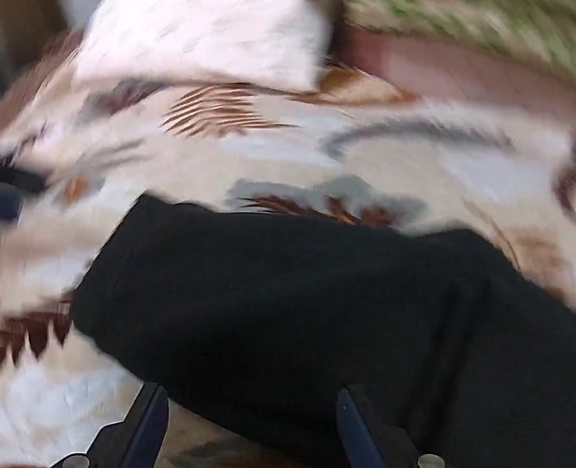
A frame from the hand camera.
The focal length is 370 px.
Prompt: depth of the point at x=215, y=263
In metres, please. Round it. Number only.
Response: 0.20

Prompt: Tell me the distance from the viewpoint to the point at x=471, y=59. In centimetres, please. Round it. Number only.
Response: 42

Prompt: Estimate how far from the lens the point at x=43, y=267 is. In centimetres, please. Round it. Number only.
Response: 24

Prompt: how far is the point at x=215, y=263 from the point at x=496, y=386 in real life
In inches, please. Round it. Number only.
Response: 6

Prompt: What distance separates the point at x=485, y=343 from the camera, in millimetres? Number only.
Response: 172

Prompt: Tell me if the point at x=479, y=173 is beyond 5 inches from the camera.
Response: yes

